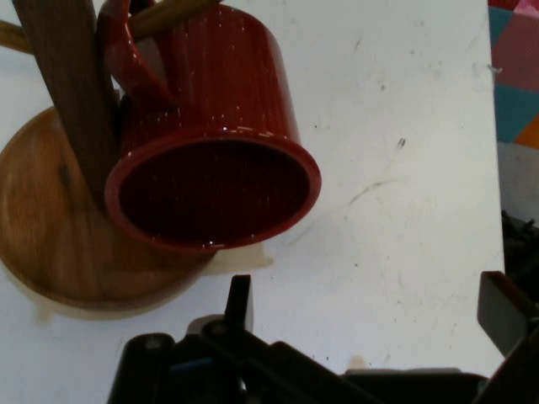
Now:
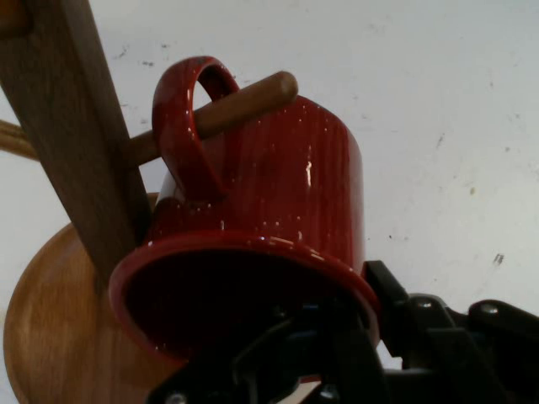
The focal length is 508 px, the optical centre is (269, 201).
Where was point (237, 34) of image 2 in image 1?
out of view
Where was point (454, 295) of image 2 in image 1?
[366, 173]
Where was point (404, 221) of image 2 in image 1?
[327, 115]
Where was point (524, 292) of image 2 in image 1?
[420, 167]
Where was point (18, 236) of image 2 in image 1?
out of view
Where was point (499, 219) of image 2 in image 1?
[403, 110]
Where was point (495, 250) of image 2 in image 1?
[399, 135]
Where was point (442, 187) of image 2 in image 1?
[358, 84]
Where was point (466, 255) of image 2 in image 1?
[376, 140]
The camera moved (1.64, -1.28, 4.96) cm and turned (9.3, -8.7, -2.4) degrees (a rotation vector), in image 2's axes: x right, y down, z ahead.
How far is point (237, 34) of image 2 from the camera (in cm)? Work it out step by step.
Match in image 1: out of view, so can't triangulate
Depth ≈ 42.2 cm
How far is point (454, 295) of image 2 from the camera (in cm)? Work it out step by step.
Match in image 1: (366, 173)
Lens distortion: small
Corrected for the turn = (366, 173) rotated by (-9.3, 8.7, 2.4) degrees = (449, 262)
Shift in y = 262 - 295 = -33 px
Pixels from centre = 262 - 201 = 61 px
Depth = (focal length × move down - pixels from centre × move ahead) / shift = (508 × (-1.28) - 61 × 4.96) / (-33) = (-650.24 - 302.56) / (-33) = -952.8 / (-33) = 28.9 cm
